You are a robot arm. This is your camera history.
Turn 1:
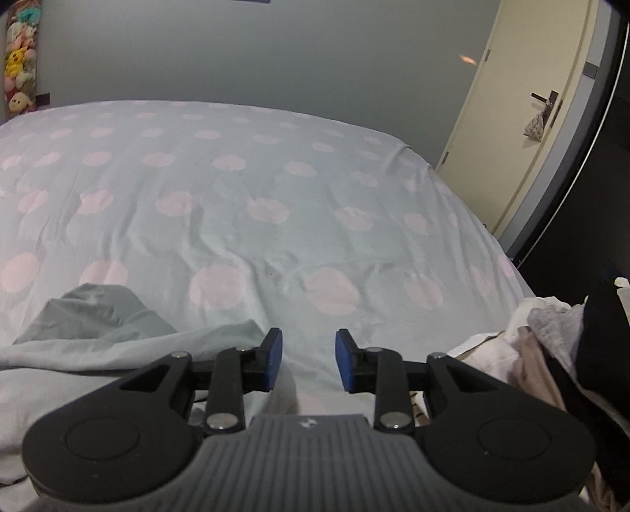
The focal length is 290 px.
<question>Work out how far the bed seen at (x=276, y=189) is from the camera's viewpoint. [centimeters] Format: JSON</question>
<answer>{"result_cm": 52}</answer>
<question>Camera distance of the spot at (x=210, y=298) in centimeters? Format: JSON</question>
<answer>{"result_cm": 32}</answer>
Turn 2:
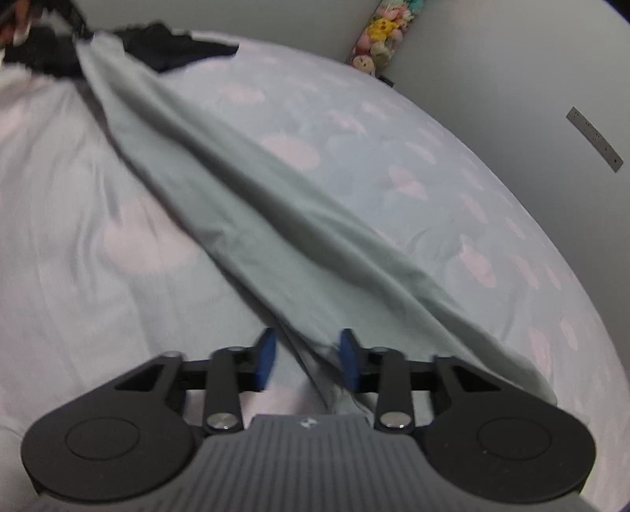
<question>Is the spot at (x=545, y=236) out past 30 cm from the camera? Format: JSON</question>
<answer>{"result": true}</answer>
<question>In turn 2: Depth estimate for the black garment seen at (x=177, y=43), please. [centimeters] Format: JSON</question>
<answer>{"result_cm": 38}</answer>
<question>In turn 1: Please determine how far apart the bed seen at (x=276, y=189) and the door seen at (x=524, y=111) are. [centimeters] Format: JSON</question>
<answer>{"result_cm": 177}</answer>
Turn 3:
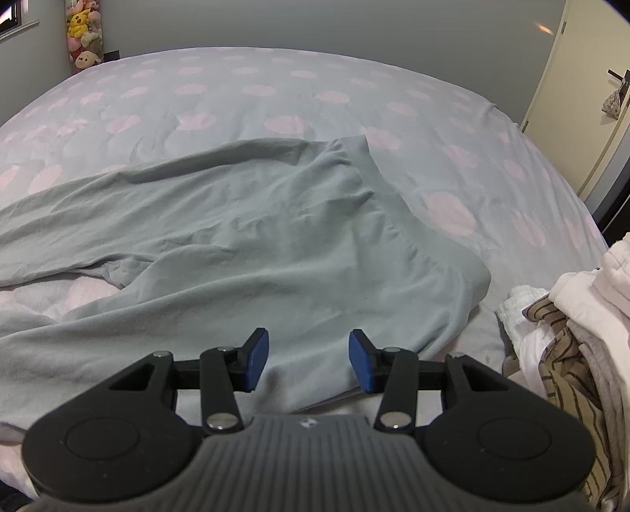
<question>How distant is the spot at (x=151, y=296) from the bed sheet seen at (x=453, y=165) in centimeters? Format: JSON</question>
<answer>{"result_cm": 45}</answer>
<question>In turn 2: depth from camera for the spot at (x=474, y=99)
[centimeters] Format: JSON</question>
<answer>{"result_cm": 139}</answer>
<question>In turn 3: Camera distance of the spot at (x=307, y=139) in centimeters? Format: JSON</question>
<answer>{"result_cm": 40}</answer>
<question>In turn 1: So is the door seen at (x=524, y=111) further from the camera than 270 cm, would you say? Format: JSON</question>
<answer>{"result": false}</answer>
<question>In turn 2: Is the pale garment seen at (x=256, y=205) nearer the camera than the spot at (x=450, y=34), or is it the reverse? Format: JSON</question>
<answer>{"result": "pale garment seen at (x=256, y=205)"}</answer>
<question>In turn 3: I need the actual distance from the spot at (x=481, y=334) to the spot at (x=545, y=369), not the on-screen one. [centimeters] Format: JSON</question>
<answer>{"result_cm": 10}</answer>
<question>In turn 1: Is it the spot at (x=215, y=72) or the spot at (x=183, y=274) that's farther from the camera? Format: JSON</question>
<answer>{"result": "spot at (x=215, y=72)"}</answer>
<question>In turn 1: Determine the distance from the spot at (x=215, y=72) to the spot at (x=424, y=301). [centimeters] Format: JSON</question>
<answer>{"result_cm": 172}</answer>
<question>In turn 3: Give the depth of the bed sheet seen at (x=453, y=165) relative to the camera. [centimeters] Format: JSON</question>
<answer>{"result_cm": 42}</answer>
